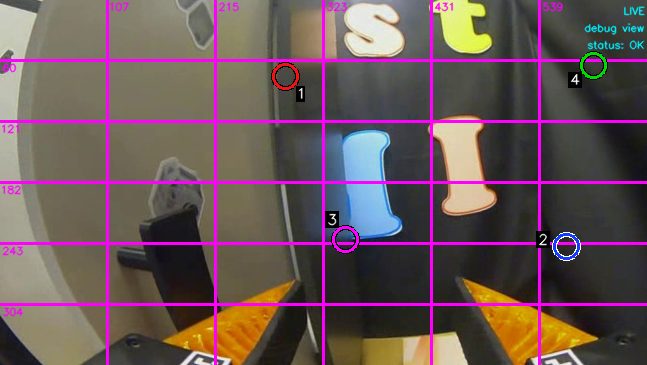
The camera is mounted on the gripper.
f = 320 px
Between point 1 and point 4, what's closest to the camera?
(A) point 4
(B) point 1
(B)
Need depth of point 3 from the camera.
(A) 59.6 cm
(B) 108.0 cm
(A)
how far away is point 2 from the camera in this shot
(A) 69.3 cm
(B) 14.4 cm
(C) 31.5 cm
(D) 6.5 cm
(A)
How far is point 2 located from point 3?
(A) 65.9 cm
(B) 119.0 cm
(A)
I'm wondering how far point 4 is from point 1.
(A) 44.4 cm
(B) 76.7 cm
(B)
